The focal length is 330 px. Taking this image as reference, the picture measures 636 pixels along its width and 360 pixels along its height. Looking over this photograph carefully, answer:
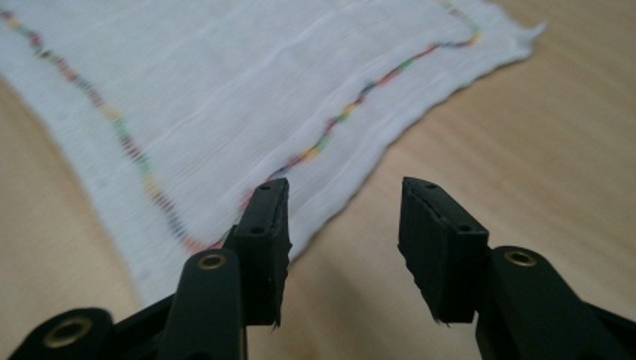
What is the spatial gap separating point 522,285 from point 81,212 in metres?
0.202

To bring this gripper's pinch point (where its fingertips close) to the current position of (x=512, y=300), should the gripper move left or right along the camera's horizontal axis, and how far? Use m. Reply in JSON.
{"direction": "right", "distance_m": 0.026}

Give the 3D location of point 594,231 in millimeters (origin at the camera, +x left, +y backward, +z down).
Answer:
(-151, -176, 28)

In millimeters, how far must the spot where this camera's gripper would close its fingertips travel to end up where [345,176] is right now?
77

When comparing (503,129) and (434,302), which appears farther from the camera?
(503,129)

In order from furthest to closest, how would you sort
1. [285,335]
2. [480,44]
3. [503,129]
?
1. [480,44]
2. [503,129]
3. [285,335]

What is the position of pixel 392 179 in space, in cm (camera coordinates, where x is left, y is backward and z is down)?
(-4.3, -19.0, 0.0)

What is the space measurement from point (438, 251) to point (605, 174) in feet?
0.605

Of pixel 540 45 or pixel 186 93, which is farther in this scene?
pixel 540 45

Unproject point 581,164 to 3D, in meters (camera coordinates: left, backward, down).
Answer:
(-0.159, -0.195, -0.009)

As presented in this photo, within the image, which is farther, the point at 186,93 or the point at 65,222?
the point at 186,93

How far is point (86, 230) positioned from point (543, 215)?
249 millimetres

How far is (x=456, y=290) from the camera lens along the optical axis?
7.4 cm

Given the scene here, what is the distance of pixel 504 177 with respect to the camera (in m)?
0.190

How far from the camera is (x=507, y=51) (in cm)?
23.2

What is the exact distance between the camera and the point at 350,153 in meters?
0.194

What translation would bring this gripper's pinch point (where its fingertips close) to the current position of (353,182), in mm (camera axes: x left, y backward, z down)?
(-12, -75, -5)

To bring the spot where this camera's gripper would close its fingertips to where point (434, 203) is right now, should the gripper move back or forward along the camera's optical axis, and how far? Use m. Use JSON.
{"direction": "back", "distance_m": 0.029}

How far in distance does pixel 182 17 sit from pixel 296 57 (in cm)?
9.3

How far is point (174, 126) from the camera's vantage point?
0.199m

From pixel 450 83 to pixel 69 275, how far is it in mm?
247

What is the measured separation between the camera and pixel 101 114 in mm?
202

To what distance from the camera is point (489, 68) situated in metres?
0.224

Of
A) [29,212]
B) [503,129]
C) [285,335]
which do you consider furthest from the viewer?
[503,129]

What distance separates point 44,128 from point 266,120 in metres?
0.134

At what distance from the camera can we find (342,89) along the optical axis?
0.212 m

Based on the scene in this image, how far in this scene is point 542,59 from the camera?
231mm
